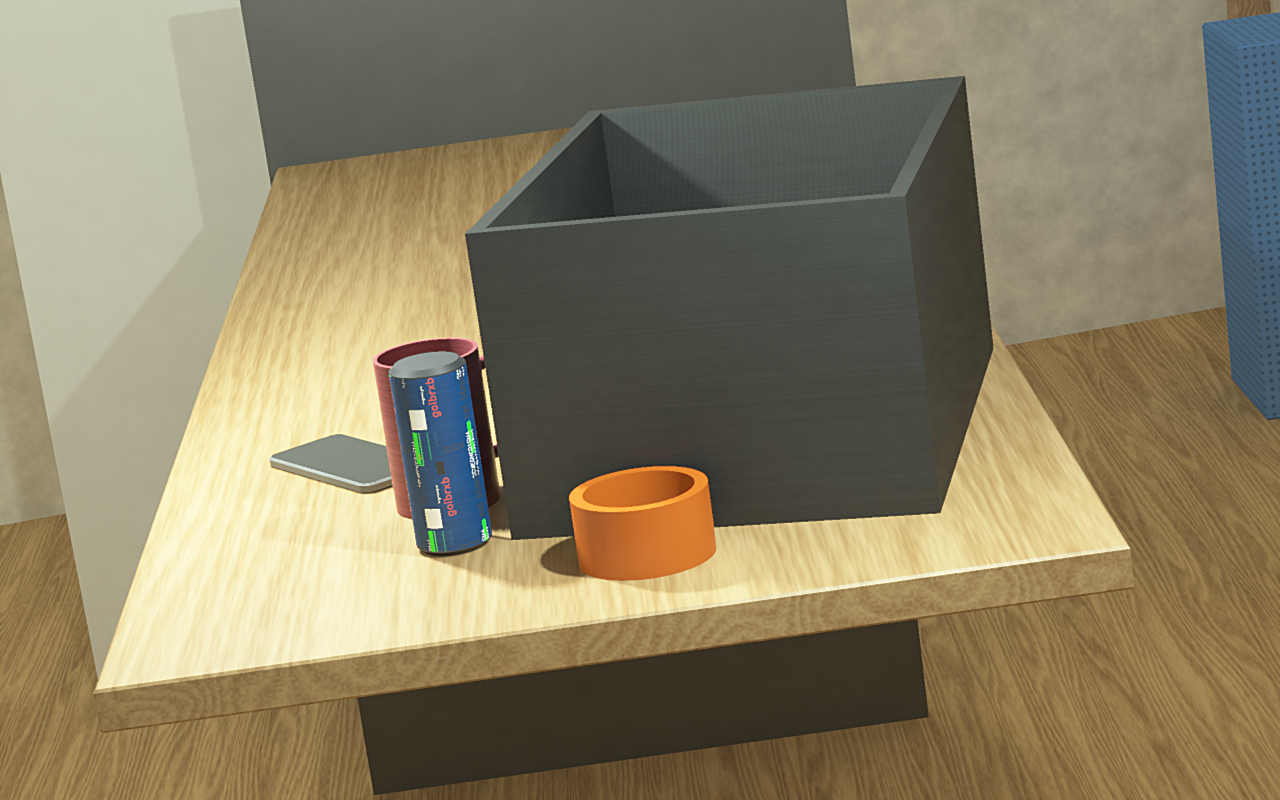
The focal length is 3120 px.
> How far are the can located at x=440, y=453 and the spot at x=548, y=375 from each other?
Close to 0.09 m.
> Of the spot at x=986, y=366 and the spot at x=894, y=403, which one is farther from the camera?
I think the spot at x=986, y=366.
> What's the z-distance of the spot at x=548, y=375 from the camera?
I'd estimate 2.13 m.
> The phone located at x=339, y=463 is less than 2 m from camera, true? Return a boolean.
False
> Is the can located at x=440, y=453 nearer the camera than the spot at x=17, y=614, or is it the reverse?
Should be the can located at x=440, y=453.
